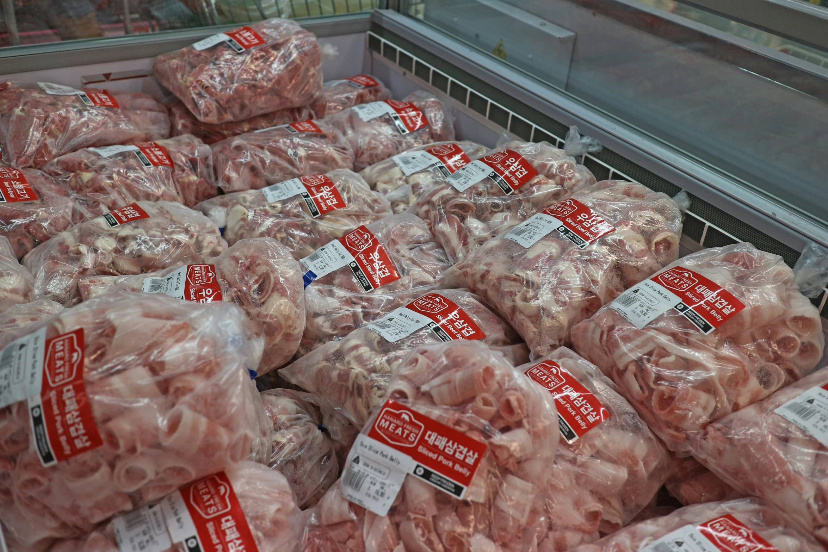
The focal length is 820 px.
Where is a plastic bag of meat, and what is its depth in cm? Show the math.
Location: (388, 346)
Edge pixels: (302, 387), (486, 308)
Size in pixels = sqrt((486 - 302)^2 + (387 - 308)^2) = 200 px
Real size ≈ 25.6 cm
Distance from the camera = focal length * real size / size in pixels = 820 * 25.6 / 200 = 105.0 cm
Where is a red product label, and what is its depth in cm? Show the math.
Location: (65, 402)
Edge pixels: (63, 460), (65, 334)
Size in pixels = sqrt((65 - 63)^2 + (460 - 334)^2) = 126 px
Real size ≈ 11.8 cm
Distance from the camera = focal length * real size / size in pixels = 820 * 11.8 / 126 = 76.8 cm
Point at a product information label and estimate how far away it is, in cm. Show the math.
Location: (408, 457)
Edge pixels: (344, 472), (484, 444)
Size in pixels = sqrt((484 - 344)^2 + (472 - 444)^2) = 143 px
Real size ≈ 14.5 cm
Distance from the camera = focal length * real size / size in pixels = 820 * 14.5 / 143 = 83.1 cm
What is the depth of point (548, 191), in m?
1.267
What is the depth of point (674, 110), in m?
1.276
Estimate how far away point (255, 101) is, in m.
1.455
